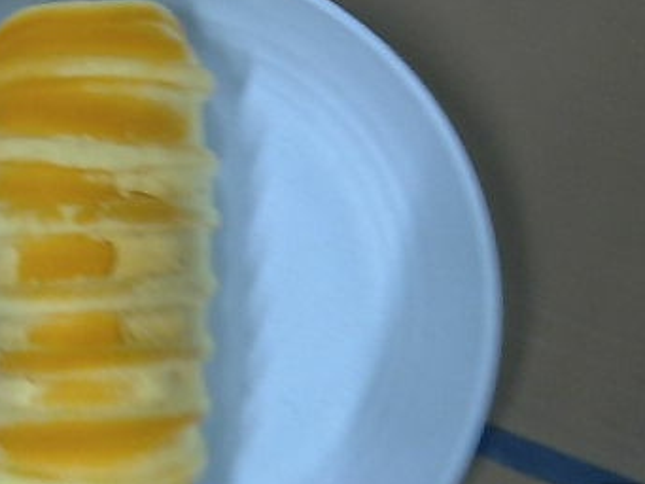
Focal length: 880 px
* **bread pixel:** (86, 284)
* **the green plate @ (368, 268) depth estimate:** No green plate visible
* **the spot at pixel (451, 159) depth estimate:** 23.2 cm
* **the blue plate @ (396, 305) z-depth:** 25.3 cm
